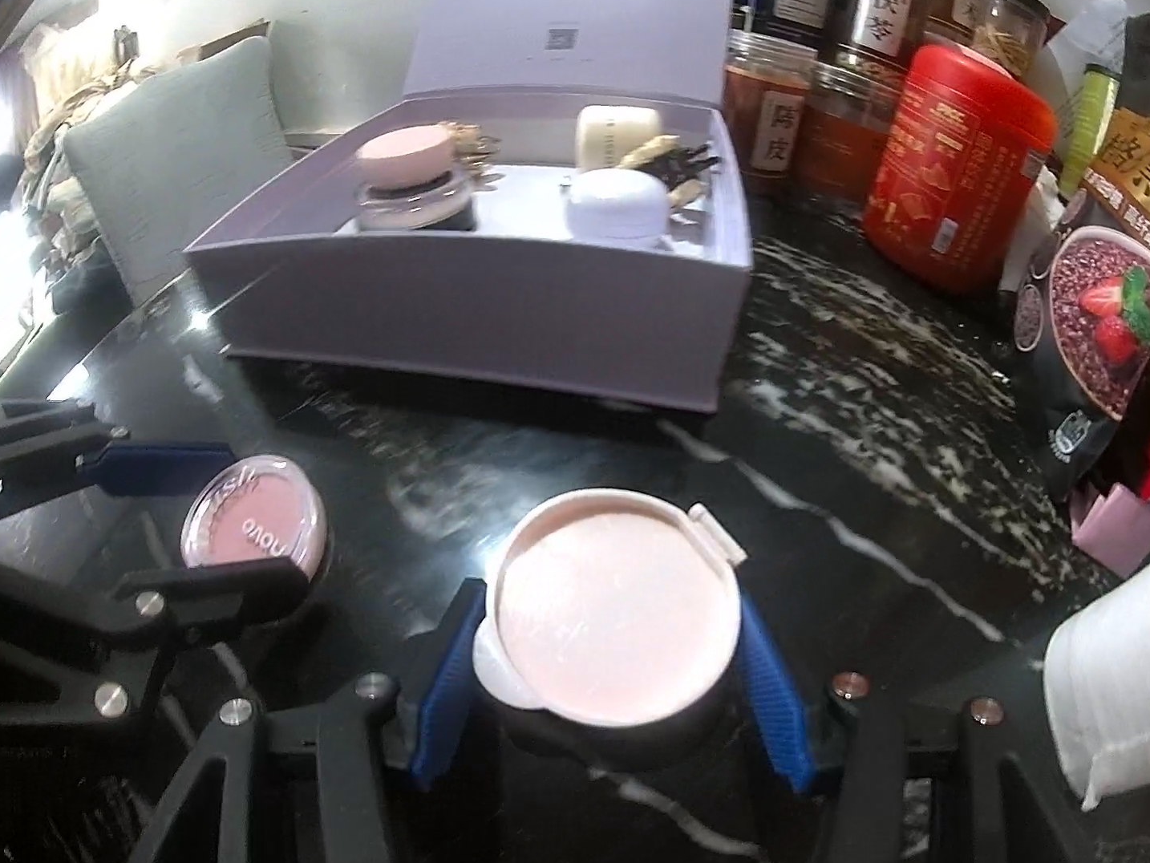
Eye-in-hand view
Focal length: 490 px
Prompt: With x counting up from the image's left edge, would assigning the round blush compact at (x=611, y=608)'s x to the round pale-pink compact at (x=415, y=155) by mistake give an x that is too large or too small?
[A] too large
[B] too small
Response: A

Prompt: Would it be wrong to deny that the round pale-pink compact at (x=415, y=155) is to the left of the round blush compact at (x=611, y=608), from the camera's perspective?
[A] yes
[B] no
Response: A

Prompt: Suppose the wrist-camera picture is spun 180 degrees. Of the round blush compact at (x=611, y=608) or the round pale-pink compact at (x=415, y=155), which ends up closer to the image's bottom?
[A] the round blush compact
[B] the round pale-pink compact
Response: B

